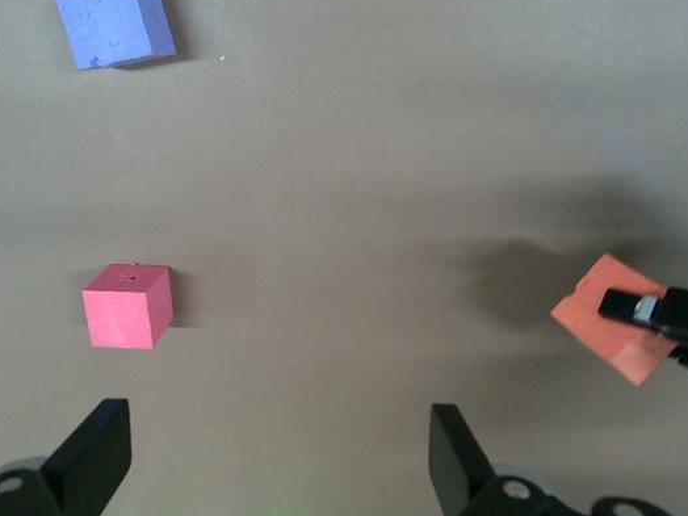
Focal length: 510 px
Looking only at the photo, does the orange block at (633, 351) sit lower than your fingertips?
no
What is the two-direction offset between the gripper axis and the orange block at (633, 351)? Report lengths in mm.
232 millimetres right, then 31 millimetres down
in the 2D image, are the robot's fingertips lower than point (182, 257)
yes
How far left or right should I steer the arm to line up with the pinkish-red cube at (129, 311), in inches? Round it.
6 inches left
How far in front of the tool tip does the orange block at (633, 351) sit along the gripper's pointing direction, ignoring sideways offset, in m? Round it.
0.18 metres
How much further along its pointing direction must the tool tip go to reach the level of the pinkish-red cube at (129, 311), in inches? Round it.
12 inches
